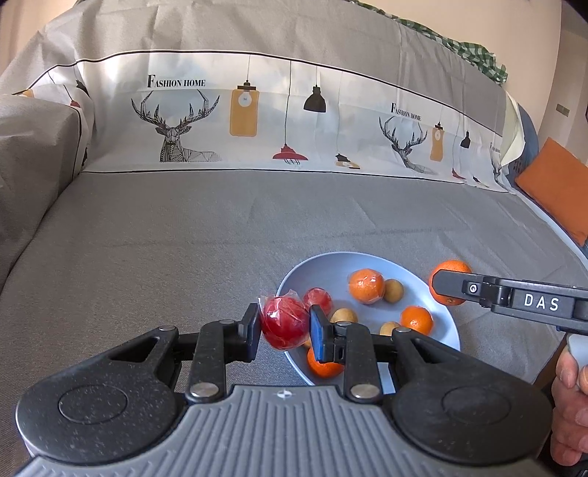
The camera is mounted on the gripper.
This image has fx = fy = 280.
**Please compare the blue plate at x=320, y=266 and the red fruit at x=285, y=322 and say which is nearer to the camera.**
It looks like the red fruit is nearer.

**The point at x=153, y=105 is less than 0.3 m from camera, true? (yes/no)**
No.

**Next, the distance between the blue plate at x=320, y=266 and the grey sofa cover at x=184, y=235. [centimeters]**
I get 17.3 cm.

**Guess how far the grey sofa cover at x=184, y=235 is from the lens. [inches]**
Estimated at 13.0 in.

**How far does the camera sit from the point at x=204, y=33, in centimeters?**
Looks like 43.4 cm.

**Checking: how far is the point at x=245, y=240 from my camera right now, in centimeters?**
The camera is 35.0 cm from the point at x=245, y=240.

